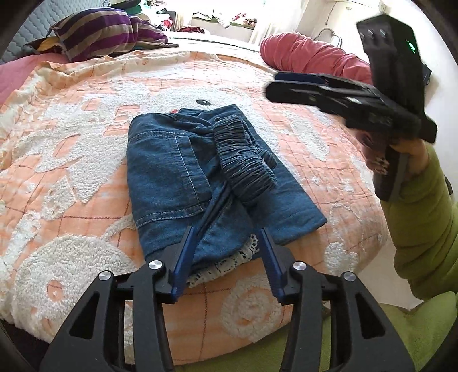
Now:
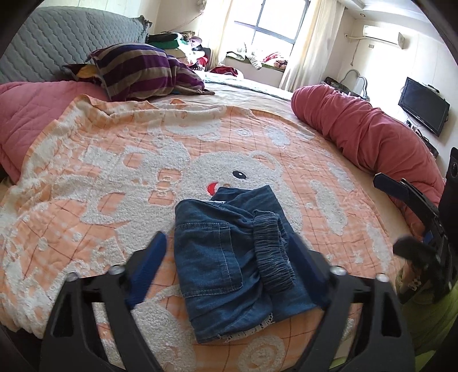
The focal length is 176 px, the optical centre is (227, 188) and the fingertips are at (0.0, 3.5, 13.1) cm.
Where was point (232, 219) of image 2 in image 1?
[191, 128]
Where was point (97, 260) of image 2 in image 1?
[47, 206]
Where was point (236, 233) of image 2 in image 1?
[195, 139]
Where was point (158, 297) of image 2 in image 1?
[108, 233]
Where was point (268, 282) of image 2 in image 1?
[237, 184]
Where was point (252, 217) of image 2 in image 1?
[212, 124]
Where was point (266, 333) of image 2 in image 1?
[253, 272]
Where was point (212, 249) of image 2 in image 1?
[168, 156]
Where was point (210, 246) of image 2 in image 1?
[165, 152]
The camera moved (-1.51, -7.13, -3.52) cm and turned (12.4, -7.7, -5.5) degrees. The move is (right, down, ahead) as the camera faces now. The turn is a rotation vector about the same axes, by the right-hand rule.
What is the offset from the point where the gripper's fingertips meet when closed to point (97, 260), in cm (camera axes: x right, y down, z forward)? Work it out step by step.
Same point in image 1: (47, 206)
Lens distortion: too large to triangulate
Estimated depth ≈ 18.0 cm
Right of the camera ≈ -18.1 cm
Down from the camera ≈ 10.0 cm
From the fingertips = (right, down, depth) − fingertips = (-18.1, 10.0, 18.0) − (0.0, 3.5, 13.1) = (-18.1, 6.5, 4.9) cm
Is that point where the fingertips would close? no
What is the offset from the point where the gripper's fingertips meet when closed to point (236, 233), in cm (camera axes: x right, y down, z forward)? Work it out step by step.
Same point in image 1: (195, 139)
Lens distortion: small
With the camera's turn undone = (195, 139) rotated by (-12.4, 7.7, 5.5) degrees = (223, 177)
Parallax in y = 177 − 233 = -56 px
Pixels from centre = 177 − 188 = -11 px
Depth = (focal length × move down − pixels from centre × move ahead) ÷ parallax = (176 × (-7.13) − (-11) × (-3.52)) ÷ (-56) = (-1254.88 − 38.72) ÷ (-56) = -1293.6 ÷ (-56) = 23.1 cm
Right of the camera = (x − centre x) × depth ÷ focal length = (236 − 227) × 23.1 ÷ 176 = 1.2 cm
Down from the camera = (y − centre y) × depth ÷ focal length = (233 − 188) × 23.1 ÷ 176 = 5.9 cm
From the fingertips = (right, down, depth) − fingertips = (1.2, 5.9, 23.1) − (0.0, 3.5, 13.1) = (1.2, 2.4, 10.0) cm
Is that point where the fingertips would close? no
